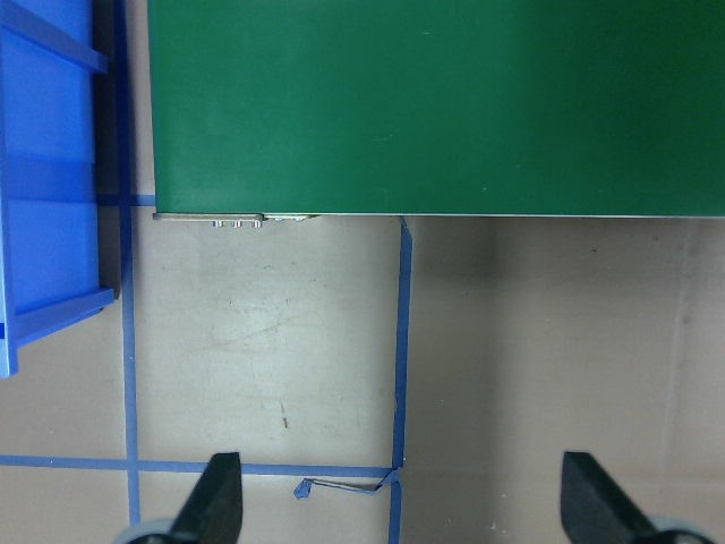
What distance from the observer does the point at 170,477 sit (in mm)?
478

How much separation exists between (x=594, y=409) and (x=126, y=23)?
51.5 centimetres

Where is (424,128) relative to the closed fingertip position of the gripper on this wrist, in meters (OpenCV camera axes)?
(0.029, -0.159, 0.206)

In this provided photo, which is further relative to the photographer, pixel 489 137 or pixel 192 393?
pixel 192 393

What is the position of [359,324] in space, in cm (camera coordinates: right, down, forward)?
(-0.5, 4.4, 45.9)

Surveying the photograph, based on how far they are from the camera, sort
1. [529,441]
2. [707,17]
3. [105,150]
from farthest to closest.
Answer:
[529,441]
[105,150]
[707,17]

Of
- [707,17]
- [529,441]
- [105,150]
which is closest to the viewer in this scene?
[707,17]

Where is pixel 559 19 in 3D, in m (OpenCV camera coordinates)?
(0.132, -0.173, 0.356)

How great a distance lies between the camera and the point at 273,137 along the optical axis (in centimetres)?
36.9

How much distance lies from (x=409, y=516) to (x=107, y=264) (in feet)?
1.151

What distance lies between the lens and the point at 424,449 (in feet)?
1.551

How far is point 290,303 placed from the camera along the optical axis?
457 mm

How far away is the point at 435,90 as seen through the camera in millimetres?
363

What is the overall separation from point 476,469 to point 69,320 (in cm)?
36.0

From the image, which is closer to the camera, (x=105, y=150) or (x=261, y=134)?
(x=261, y=134)

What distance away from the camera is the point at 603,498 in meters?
0.120

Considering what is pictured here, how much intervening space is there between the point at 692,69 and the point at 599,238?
0.469 ft

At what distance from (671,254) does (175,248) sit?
0.424m

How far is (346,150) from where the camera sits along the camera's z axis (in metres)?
0.369

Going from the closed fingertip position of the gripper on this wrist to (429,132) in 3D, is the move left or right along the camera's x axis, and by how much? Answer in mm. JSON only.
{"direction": "right", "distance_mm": 33}

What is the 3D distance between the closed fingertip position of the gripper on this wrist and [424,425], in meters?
0.322

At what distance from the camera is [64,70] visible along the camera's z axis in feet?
1.254

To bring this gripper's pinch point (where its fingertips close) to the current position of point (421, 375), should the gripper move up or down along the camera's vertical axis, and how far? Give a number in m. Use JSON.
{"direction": "down", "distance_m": 0.032}

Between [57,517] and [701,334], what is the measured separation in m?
0.605

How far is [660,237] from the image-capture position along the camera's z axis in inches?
17.54

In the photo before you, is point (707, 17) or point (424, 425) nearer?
point (707, 17)

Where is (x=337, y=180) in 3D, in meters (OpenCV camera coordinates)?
(-0.020, -0.066, 0.372)
